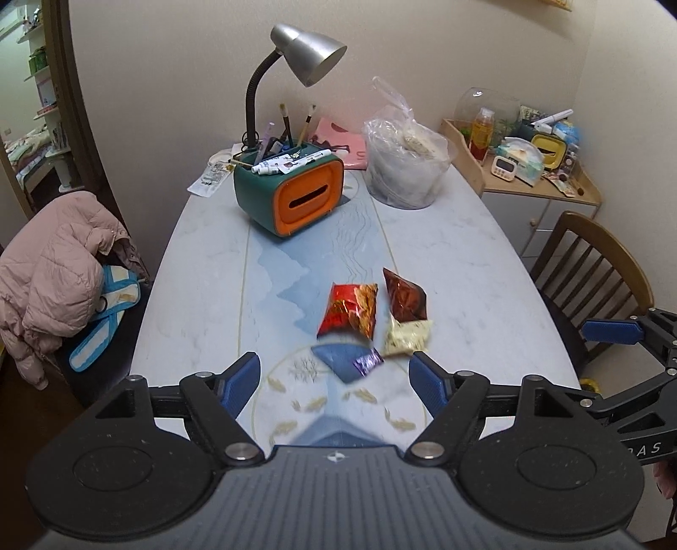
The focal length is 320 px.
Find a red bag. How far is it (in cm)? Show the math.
Location: (349, 311)
Edge pixels: (326, 308), (376, 312)
Apparent span = sqrt((376 - 326)^2 + (312 - 308)^2) = 50 px
Physical span: about 7.8 cm
Depth = focal length * physical span / apparent span = 320 * 7.8 / 50 = 49.9 cm
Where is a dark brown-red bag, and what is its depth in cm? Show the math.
Location: (404, 298)
Edge pixels: (388, 297), (423, 290)
Apparent span = sqrt((423 - 388)^2 + (297 - 290)^2) = 36 px
Physical span: about 5.9 cm
Depth = focal length * physical span / apparent span = 320 * 5.9 / 36 = 52.4 cm
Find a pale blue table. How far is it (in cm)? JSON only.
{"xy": [466, 275], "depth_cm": 61.0}
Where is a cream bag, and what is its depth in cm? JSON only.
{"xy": [408, 336], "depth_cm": 46.3}
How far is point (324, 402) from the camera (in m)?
0.43
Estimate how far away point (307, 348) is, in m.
0.49
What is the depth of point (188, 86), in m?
0.78
